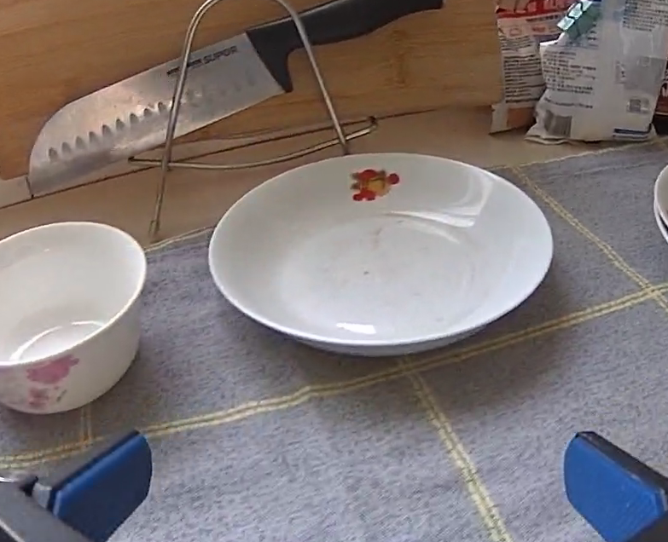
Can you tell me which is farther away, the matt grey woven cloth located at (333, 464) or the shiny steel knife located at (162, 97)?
I'd go with the shiny steel knife.
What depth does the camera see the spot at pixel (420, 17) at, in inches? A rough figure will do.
Looks like 16 inches.
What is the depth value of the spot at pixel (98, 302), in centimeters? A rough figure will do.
32 centimeters from the camera.
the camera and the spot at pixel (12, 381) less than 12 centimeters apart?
nope
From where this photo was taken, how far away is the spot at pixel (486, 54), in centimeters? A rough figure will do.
Somewhere near 42 centimeters.
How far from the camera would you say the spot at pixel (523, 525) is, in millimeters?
Its depth is about 221 millimeters.
